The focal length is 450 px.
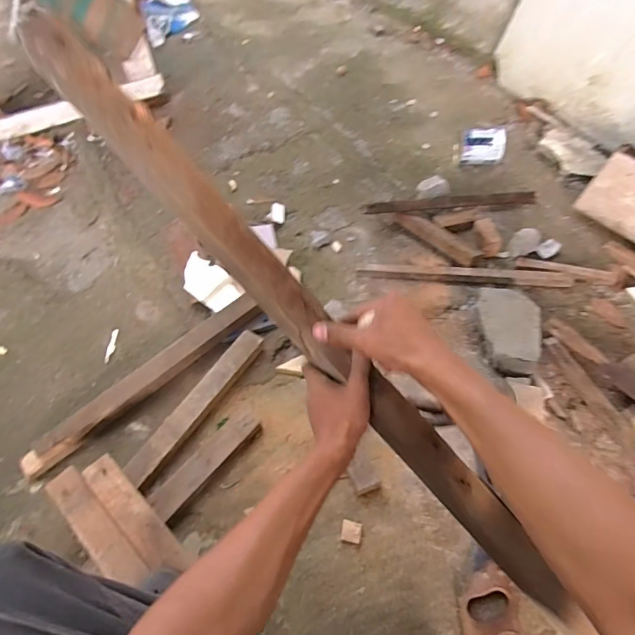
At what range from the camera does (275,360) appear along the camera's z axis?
1.11 metres

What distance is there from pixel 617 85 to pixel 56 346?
74.36 inches

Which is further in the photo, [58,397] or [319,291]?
[319,291]

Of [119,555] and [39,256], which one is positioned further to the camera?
[39,256]

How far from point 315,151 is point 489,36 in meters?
0.99

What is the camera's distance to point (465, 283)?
3.991 feet

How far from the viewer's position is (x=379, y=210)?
129.6 cm

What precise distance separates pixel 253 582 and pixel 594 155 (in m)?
1.66

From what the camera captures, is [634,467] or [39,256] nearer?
[634,467]

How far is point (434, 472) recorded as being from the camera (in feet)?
1.70

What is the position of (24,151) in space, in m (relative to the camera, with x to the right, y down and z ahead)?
(-1.145, -0.650, 1.713)

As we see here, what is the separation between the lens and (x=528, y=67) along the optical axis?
5.686ft

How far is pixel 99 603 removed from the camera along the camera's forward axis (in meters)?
0.41

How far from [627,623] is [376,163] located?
1.49 meters

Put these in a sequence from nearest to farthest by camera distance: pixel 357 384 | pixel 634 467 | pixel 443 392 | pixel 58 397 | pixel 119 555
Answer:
pixel 443 392 → pixel 357 384 → pixel 119 555 → pixel 634 467 → pixel 58 397

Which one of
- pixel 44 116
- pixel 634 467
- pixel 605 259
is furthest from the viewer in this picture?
pixel 44 116

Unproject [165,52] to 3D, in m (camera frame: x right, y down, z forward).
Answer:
(-0.773, -1.348, 2.259)

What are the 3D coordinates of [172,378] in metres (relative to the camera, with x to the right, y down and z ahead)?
(-0.346, 0.144, 1.044)

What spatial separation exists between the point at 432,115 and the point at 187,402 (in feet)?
4.63

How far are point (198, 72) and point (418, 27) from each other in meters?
1.07

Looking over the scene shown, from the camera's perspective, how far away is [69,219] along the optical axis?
4.878 ft

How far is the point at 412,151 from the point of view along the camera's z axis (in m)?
1.62

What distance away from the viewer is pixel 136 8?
1713 millimetres
